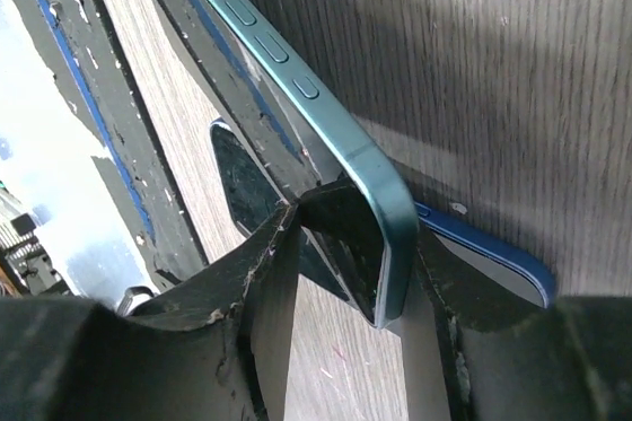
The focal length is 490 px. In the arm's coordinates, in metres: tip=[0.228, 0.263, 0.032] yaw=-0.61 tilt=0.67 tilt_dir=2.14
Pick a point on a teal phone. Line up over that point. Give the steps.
Teal phone: at (273, 73)
Spot straight below the gripper: (348, 215)
Error right in the image ≈ -0.014 m
Error up in the image ≈ 0.048 m
Image right, in the arm's axes = (cos(yaw), sin(yaw)) = (cos(-0.61), sin(-0.61)) = (0.820, -0.573)
Image up, in the arm's axes = (-sin(yaw), cos(yaw)) = (0.573, 0.820)
Move = error right × image right + error up × image up = -0.014 × (0.820, -0.573) + 0.048 × (0.573, 0.820) = (0.016, 0.047) m
Goal = tip + move = (0.228, 0.263) + (0.016, 0.047) = (0.244, 0.310) m
Distance to move = √(0.016² + 0.047²) = 0.050 m
Lined up to begin with (within 0.02 m)? 0.050 ≥ 0.02, so no
